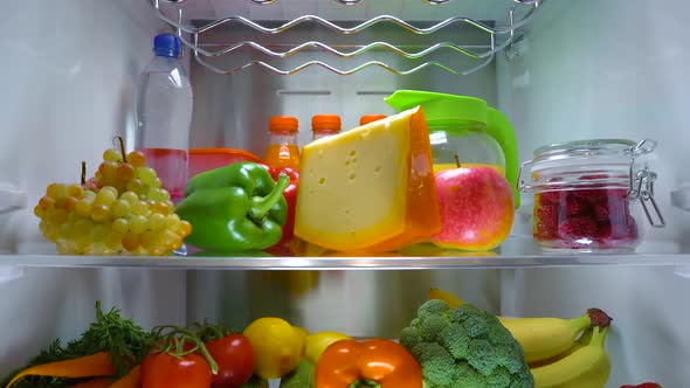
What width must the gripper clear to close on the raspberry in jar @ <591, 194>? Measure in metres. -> 0.118 m
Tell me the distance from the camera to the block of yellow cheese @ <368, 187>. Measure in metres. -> 0.692 m
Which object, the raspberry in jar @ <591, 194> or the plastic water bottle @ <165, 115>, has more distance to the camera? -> The plastic water bottle
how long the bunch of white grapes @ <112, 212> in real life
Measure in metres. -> 0.129 m
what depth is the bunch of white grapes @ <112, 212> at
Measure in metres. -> 0.640 m
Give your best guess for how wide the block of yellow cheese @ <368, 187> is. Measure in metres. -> 0.119 m
